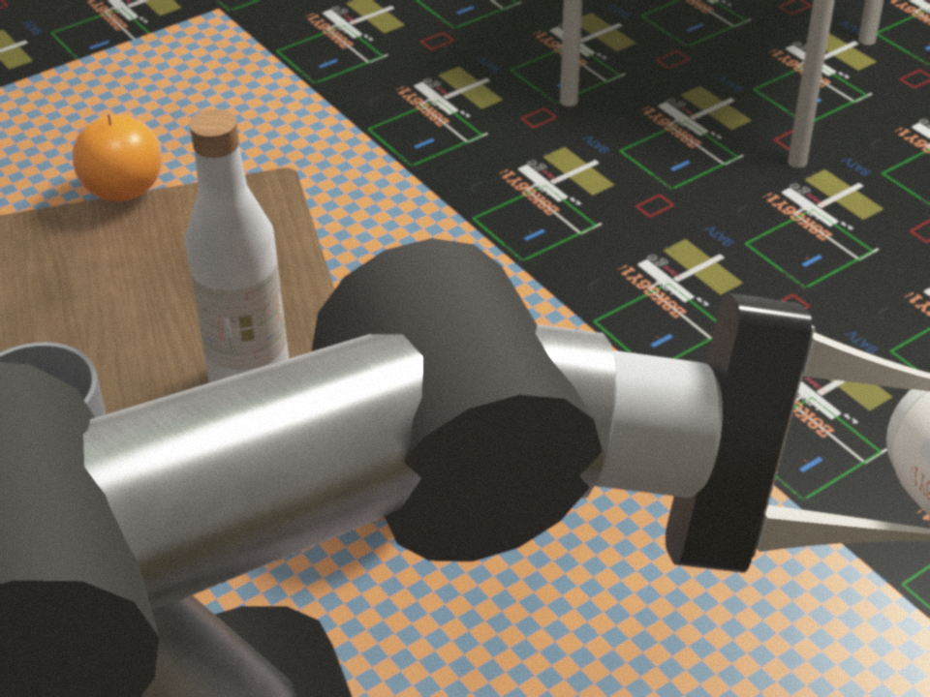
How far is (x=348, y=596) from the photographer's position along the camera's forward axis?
1.025 metres

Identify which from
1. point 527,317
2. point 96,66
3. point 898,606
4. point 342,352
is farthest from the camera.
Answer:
point 96,66

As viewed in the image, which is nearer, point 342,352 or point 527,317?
point 342,352

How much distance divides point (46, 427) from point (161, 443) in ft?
0.152

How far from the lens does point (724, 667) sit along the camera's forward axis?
3.222 feet

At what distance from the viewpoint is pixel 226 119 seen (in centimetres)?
101.6

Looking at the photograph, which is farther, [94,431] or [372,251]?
[372,251]

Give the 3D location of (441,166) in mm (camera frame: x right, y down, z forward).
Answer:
(-36, -279, 2421)

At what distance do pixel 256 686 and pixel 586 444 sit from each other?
0.608 feet

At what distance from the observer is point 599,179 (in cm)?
239.2

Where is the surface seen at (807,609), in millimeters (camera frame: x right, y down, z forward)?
(219, 167, 1014)

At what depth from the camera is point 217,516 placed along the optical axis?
2.074 feet

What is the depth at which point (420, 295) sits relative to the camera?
0.746 meters

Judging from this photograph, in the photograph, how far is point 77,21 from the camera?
2735mm

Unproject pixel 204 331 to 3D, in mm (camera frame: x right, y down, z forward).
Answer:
(-183, -12, 1112)

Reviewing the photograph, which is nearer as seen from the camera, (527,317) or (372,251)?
(527,317)

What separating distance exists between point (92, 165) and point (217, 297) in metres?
0.274

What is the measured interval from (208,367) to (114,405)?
7.7 centimetres

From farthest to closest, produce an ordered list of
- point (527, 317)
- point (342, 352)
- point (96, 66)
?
point (96, 66) → point (527, 317) → point (342, 352)

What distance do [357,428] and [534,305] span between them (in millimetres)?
561

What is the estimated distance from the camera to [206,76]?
1468mm

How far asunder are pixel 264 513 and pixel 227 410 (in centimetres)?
4.5

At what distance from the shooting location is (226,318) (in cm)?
108.9
